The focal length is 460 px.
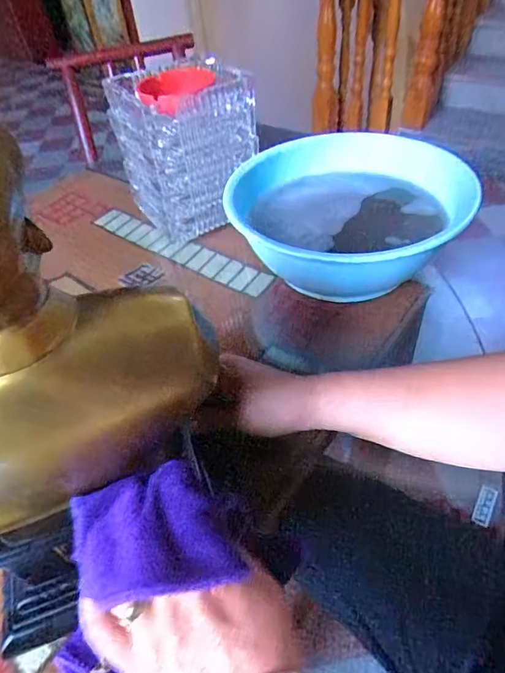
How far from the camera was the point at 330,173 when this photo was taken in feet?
2.010

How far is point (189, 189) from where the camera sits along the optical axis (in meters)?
0.591

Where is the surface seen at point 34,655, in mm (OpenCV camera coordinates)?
(-150, 219, 314)

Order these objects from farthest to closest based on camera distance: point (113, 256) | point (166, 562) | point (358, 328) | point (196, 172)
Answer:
point (113, 256), point (196, 172), point (358, 328), point (166, 562)

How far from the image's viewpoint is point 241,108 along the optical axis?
1.900ft

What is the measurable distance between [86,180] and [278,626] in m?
0.783

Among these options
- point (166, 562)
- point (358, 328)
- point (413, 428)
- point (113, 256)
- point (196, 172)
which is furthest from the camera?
point (113, 256)

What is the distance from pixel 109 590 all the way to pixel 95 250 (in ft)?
1.735

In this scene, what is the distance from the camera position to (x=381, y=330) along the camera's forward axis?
1.703 ft

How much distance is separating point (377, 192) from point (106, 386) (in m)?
0.480

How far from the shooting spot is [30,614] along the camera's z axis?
0.314 metres

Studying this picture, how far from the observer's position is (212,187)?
60.6cm

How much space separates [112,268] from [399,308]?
0.384m

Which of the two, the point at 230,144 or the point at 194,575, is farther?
the point at 230,144

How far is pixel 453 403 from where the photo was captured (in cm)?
36.0

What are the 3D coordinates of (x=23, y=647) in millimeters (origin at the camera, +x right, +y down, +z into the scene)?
(-157, 213, 313)

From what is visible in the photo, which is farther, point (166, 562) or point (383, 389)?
point (383, 389)

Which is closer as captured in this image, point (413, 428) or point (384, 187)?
point (413, 428)

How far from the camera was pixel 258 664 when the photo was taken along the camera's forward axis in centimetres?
23.5

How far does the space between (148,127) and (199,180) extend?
91 mm

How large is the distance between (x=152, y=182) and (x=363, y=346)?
1.095ft

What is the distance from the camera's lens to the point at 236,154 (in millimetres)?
600

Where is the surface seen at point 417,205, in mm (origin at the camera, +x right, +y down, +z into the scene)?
(199, -159, 551)
